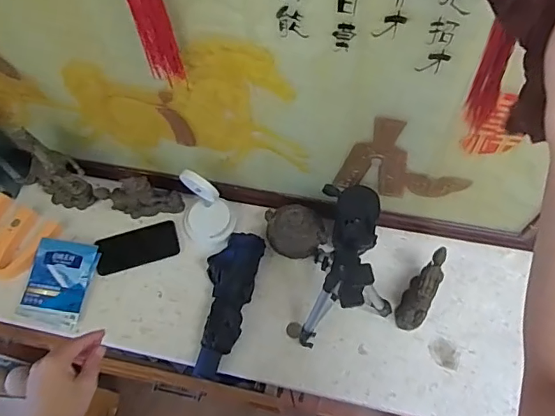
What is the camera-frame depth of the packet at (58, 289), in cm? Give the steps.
Edges: (71, 241), (45, 322)
True size parallel to the image plane ≈ 15.6 cm
Size in the image = sqrt((71 - 45)^2 + (322 - 241)^2) = 85 px
Focal length ≈ 490 px
Depth = focal length * true size / size in the image = 490 * 15.6 / 85 = 89.9 cm
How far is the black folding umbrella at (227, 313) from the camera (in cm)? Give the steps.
Edges: (242, 232), (201, 378)
True size parallel to the image plane ≈ 26.8 cm
Size in the image = sqrt((242 - 201)^2 + (378 - 232)^2) = 152 px
Depth = focal length * true size / size in the image = 490 * 26.8 / 152 = 86.4 cm
